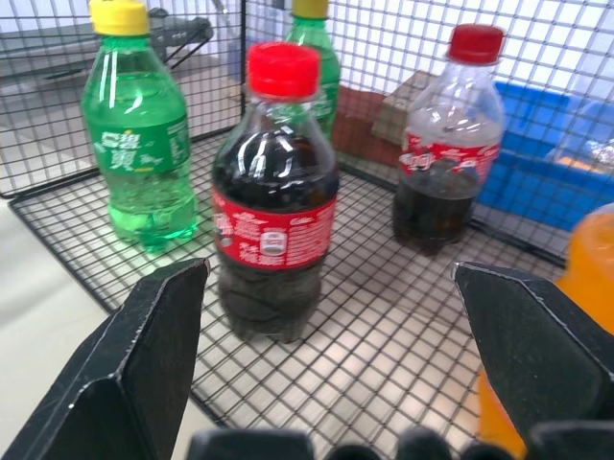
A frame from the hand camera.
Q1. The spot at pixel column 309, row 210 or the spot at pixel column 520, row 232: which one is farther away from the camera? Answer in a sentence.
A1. Of the spot at pixel column 309, row 210 and the spot at pixel column 520, row 232, the one sitting further away is the spot at pixel column 520, row 232.

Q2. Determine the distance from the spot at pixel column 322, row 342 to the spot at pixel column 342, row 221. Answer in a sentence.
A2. The straight-line distance between the spot at pixel column 322, row 342 and the spot at pixel column 342, row 221 is 5.1 inches.

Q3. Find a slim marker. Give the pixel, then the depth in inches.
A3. I can't tell, because I don't see any slim marker.

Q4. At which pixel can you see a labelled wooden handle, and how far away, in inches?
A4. I can't tell, because I don't see any labelled wooden handle.

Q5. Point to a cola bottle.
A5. column 276, row 219

